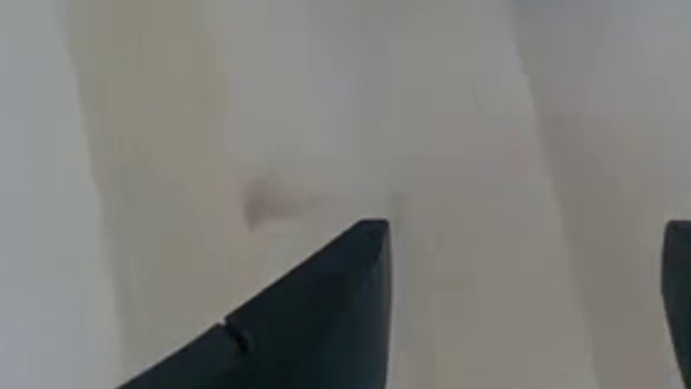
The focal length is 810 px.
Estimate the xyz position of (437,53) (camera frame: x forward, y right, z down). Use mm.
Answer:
(243, 29, -43)

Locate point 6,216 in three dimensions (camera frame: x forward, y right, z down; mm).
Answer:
(278, -108, 6)

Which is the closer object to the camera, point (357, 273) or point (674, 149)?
point (357, 273)

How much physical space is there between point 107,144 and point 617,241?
0.534 feet

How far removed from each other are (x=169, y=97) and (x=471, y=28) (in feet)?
0.32

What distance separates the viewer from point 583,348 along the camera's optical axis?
23.4cm

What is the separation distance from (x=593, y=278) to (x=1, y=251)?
188 millimetres

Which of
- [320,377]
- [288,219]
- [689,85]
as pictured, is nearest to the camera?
[320,377]

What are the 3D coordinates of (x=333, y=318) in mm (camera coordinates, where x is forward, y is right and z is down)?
(76, -1, 11)

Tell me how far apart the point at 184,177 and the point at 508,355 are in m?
0.12

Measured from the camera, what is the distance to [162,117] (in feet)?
0.87

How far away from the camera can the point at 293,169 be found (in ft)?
0.83

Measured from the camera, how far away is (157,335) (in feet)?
0.87

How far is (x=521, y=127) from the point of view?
0.24 metres

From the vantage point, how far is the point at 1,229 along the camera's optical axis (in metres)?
0.28

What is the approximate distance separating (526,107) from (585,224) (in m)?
0.04

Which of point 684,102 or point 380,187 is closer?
point 684,102

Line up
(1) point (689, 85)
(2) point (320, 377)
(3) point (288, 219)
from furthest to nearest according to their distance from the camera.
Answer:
1. (3) point (288, 219)
2. (1) point (689, 85)
3. (2) point (320, 377)

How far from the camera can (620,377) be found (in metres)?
0.23

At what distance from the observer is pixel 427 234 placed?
0.24 m

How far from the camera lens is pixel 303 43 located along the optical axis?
0.25 meters

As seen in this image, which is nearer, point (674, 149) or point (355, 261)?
point (355, 261)

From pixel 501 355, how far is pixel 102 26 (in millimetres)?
164
